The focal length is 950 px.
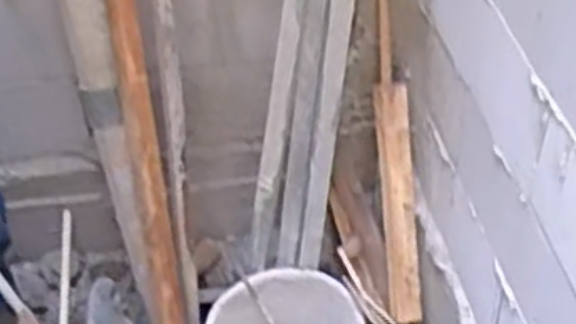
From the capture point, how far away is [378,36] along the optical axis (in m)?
1.853

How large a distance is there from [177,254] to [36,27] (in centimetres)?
51.3

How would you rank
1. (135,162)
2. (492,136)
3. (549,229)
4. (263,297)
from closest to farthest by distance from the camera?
1. (549,229)
2. (492,136)
3. (135,162)
4. (263,297)

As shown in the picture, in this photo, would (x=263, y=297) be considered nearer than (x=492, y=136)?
No

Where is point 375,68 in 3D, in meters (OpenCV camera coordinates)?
(0.180, -0.190, 1.926)

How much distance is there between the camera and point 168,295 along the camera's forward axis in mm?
1709

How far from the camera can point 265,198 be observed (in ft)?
5.813

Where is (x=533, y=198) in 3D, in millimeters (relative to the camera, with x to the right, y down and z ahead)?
(353, 52, 1333)

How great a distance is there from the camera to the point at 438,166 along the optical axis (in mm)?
1758

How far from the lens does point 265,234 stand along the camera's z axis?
1.814 m

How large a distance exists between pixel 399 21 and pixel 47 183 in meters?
0.792

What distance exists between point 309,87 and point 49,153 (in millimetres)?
630

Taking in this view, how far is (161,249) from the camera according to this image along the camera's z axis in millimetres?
1678

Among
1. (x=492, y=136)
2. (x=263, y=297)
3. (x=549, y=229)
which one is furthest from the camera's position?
(x=263, y=297)

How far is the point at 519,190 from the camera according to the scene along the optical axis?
139.2 centimetres

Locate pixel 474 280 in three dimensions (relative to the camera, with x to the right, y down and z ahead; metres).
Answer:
(0.330, 0.210, 1.648)

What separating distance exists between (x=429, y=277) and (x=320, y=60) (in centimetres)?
51.7

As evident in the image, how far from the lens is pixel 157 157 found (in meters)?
1.627

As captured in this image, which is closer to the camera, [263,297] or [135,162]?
[135,162]

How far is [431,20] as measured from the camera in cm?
167.2

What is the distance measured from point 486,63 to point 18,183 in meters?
1.039

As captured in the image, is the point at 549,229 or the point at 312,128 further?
the point at 312,128

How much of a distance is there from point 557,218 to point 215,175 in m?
0.897
